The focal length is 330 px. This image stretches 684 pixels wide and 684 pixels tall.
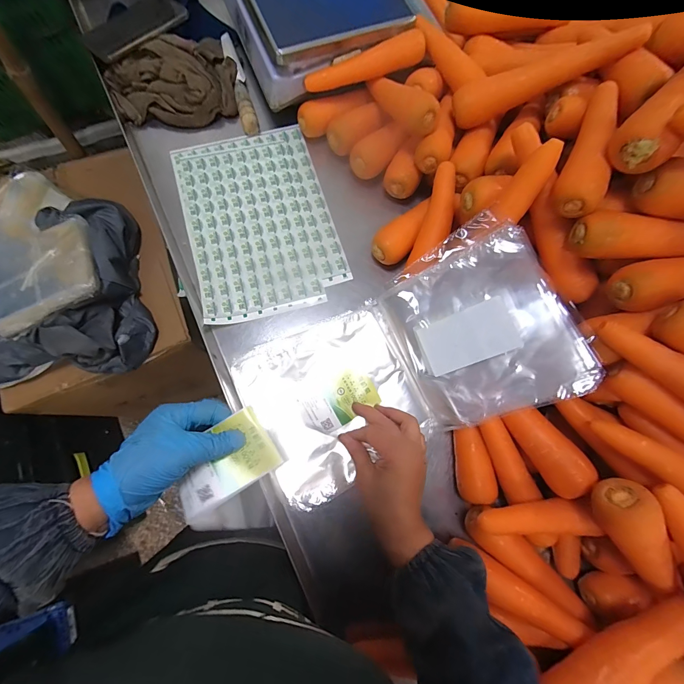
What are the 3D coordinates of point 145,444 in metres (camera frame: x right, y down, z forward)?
(-0.164, 0.086, 0.273)

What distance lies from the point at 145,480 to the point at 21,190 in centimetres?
80.9

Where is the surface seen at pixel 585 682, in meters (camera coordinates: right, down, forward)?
(0.215, 0.302, 0.299)

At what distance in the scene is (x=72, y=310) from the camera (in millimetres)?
606

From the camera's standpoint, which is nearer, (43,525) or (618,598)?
(43,525)

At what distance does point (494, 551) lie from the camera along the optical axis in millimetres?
363

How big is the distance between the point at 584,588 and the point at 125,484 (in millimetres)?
497

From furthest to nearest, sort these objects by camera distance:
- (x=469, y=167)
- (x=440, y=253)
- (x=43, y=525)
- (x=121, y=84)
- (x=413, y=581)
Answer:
(x=121, y=84) > (x=469, y=167) > (x=440, y=253) > (x=413, y=581) > (x=43, y=525)

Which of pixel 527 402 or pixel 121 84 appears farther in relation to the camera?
pixel 121 84

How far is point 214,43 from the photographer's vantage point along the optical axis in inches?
20.98

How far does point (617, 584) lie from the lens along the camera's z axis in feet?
1.201

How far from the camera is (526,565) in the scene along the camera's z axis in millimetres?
362

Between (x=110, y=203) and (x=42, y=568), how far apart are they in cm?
67.2

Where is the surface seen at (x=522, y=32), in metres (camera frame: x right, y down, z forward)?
(0.283, -0.485, 0.510)

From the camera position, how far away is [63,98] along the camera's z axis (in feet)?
2.471

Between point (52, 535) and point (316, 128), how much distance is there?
0.571 metres

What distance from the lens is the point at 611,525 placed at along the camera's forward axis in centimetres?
30.3

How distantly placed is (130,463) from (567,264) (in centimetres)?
48.0

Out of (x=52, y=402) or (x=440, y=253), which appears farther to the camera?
(x=52, y=402)

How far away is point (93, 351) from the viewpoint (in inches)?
23.64

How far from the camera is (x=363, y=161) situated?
471 millimetres

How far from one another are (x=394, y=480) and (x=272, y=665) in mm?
169

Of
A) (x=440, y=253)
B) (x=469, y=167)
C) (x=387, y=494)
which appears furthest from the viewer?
(x=469, y=167)
